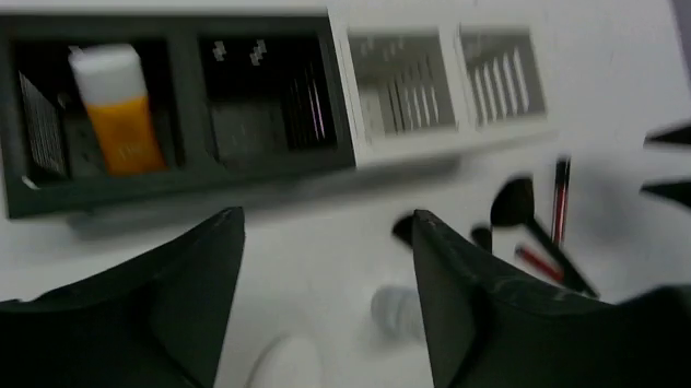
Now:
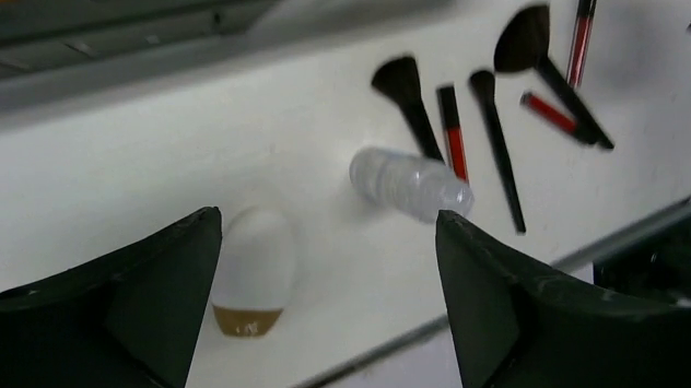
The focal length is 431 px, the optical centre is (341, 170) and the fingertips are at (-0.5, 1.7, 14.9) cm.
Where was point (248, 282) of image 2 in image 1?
out of view
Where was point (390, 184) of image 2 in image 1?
[409, 316]
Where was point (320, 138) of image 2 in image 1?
[349, 274]
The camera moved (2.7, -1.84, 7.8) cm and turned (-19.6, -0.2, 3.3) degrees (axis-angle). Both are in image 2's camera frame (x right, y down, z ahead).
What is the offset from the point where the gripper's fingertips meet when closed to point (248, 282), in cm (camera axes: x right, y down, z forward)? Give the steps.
In image 1: out of view, so can't triangulate
Depth ~ 32.8 cm
Right of the camera = (x - centre x) * depth / focal length = (248 - 341) * 32.8 / 431 = -7.1 cm
Down from the camera = (y - centre y) * depth / focal length = (282 - 170) * 32.8 / 431 = 8.5 cm
From the fingertips = (right, down, depth) - fingertips = (-7.1, 8.5, 32.8) - (-0.5, 1.7, 14.9) = (-6.6, 6.8, 17.9) cm
Between the fingers? no
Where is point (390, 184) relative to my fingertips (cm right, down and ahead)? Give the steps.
In image 1: (409, 316)
Lens distortion: small
Corrected for the turn = (409, 316) rotated by (19.6, 0.2, -3.3) degrees = (411, 160)
Parallax in y = 160 - 184 = -24 px
Pixels from centre = 160 - 170 = -10 px
Depth = (focal length * move down - pixels from centre * move ahead) / parallax = (431 * (-1.84) - (-10) * 7.8) / (-24) = (-793.04 - (-78)) / (-24) = -715.04 / (-24) = 29.8 cm
Right of the camera = (x - centre x) * depth / focal length = (390 - 341) * 29.8 / 431 = 3.4 cm
Down from the camera = (y - centre y) * depth / focal length = (184 - 170) * 29.8 / 431 = 1.0 cm
From the fingertips = (right, down, depth) - fingertips = (3.4, 1.0, 29.8) - (-0.5, 1.7, 14.9) = (3.9, -0.7, 14.9) cm
Between the fingers? no
